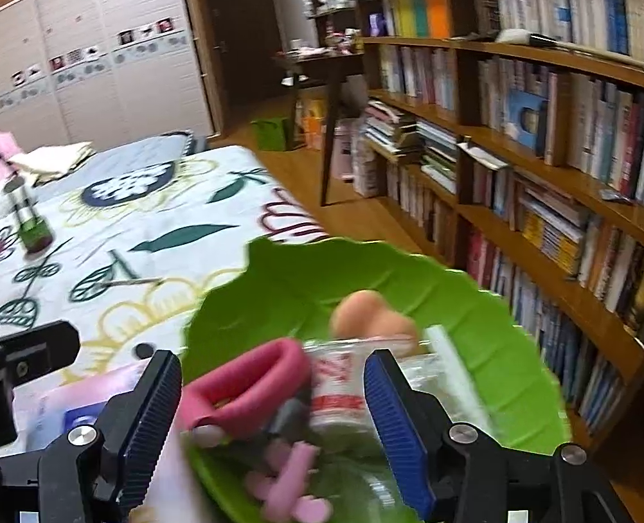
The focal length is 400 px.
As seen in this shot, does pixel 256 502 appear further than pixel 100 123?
No

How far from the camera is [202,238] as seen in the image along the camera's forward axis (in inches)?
14.98

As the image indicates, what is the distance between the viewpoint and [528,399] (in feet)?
0.543

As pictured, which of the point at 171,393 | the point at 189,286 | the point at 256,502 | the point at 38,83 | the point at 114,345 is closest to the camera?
the point at 171,393

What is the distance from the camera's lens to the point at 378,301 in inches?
8.78

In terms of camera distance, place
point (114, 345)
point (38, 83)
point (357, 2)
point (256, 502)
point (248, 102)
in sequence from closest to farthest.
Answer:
point (256, 502) < point (114, 345) < point (357, 2) < point (38, 83) < point (248, 102)

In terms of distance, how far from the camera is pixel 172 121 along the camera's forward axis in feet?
10.966

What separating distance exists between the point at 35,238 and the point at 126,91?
11.228 feet

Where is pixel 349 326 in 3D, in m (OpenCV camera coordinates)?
(0.015, 0.035, 0.215)

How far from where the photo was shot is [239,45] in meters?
4.431

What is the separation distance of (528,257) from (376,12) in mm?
1247

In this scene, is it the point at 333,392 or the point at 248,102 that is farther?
the point at 248,102

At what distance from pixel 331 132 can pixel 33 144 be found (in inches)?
123.29

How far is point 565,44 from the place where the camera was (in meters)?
0.614

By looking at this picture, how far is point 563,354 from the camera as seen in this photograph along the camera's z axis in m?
0.870

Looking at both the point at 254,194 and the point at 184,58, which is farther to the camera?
the point at 184,58

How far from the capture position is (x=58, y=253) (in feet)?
1.260

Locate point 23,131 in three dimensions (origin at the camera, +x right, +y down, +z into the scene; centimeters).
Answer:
(-289.4, -129.4, 292.7)

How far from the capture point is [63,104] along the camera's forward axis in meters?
2.959

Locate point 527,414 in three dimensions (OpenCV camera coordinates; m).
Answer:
(0.100, 0.073, 0.162)

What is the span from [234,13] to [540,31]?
471.6cm

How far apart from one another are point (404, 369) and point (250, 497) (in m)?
0.088

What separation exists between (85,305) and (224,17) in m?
5.097
